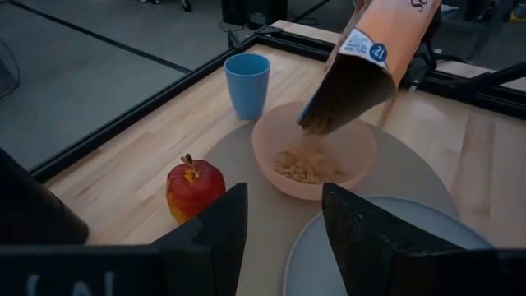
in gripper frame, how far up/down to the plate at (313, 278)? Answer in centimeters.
Move the gripper 18.7 cm down.
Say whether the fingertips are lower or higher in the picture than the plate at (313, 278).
In the picture, the fingertips appear higher than the plate at (313, 278).
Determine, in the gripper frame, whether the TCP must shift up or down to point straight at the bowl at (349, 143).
You'd move down.
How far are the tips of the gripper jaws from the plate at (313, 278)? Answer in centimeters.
My estimate: 23.8 cm.
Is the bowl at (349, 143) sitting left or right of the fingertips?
right
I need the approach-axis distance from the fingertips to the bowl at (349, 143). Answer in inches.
I'd say 11.5 in.
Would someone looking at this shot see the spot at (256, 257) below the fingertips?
Yes.
